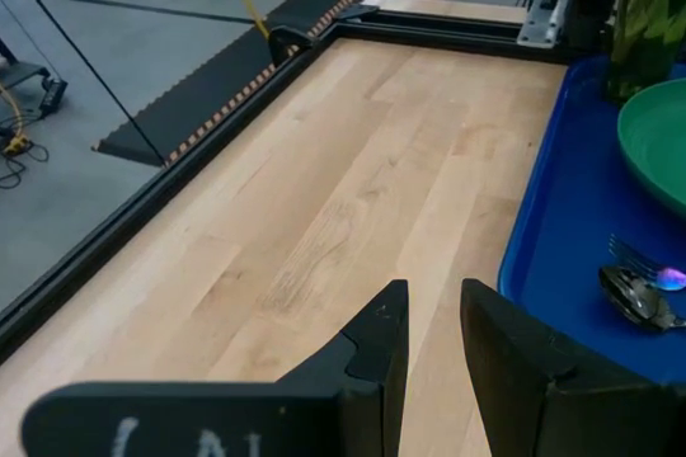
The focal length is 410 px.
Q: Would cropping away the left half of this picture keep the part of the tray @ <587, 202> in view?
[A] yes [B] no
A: [A]
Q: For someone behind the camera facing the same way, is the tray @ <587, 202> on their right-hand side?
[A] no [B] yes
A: [B]
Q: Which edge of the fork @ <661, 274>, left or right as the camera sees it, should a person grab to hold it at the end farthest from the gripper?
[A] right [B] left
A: [A]
